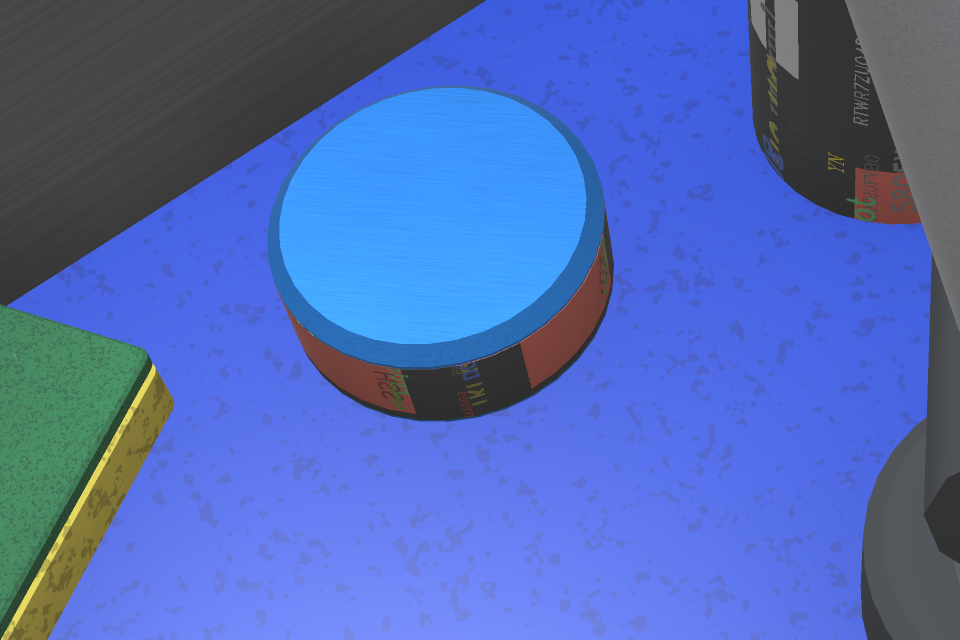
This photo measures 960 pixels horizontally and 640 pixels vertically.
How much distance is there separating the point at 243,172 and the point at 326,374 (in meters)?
0.079

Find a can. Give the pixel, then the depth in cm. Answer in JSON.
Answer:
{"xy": [443, 252], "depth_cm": 47.2}

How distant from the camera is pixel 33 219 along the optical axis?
1.672ft

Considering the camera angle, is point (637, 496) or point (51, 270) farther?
point (51, 270)

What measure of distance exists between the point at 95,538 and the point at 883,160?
214mm

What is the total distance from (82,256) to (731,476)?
0.621 feet

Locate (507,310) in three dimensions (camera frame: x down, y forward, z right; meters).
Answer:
(-0.002, 0.460, 0.007)

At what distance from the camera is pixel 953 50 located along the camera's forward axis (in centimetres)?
24.5

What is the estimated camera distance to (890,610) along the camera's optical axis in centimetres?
40.9

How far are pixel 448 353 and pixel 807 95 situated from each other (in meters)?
0.106

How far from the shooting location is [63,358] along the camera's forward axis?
1.580 feet

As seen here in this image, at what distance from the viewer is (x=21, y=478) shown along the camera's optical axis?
46.5 centimetres

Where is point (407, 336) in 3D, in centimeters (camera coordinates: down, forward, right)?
(0.4, 46.0, -1.7)

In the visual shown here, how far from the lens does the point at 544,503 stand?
471 millimetres

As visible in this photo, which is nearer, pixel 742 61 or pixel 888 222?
pixel 888 222

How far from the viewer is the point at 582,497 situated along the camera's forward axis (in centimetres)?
47.0

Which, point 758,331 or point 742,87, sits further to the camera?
point 742,87

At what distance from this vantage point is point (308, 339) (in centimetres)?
47.7
